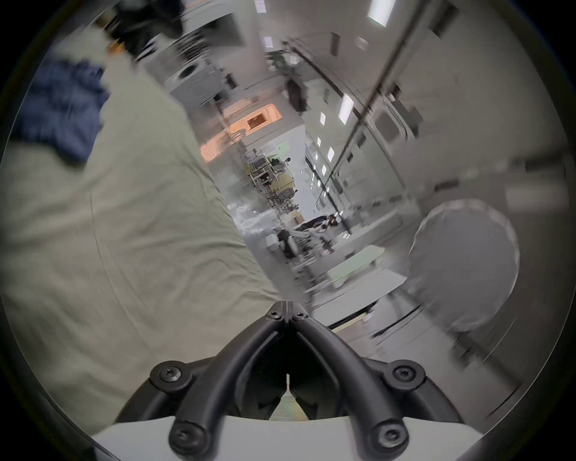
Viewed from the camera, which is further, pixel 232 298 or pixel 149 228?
pixel 232 298

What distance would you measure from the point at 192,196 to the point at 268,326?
74.8cm

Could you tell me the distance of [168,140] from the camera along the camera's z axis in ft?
1.94

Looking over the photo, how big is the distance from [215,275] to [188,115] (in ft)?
9.19

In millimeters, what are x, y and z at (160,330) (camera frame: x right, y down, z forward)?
(-269, 211, 249)

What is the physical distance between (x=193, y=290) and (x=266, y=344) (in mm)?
458

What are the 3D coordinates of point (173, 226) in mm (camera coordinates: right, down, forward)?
(-370, -14, 468)

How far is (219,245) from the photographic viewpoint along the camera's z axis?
73.2 centimetres

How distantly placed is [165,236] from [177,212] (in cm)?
13.3

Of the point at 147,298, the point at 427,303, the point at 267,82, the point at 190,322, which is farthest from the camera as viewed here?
the point at 267,82

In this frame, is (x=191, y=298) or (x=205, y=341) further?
(x=191, y=298)

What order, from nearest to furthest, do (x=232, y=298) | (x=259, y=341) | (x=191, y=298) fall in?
(x=259, y=341), (x=191, y=298), (x=232, y=298)

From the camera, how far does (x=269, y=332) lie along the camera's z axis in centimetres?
7.6

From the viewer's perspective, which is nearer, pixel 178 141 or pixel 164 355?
pixel 164 355

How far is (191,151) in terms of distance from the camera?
32.53 inches

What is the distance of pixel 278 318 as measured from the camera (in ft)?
0.28

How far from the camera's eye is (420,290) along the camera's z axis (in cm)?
89.2

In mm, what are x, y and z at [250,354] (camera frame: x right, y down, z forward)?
(-17, 54, 61)

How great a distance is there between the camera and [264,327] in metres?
0.08

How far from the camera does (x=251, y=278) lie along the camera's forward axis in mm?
874

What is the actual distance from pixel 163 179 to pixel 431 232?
150.3 centimetres

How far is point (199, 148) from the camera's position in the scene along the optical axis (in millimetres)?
974

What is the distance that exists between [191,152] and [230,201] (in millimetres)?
2174
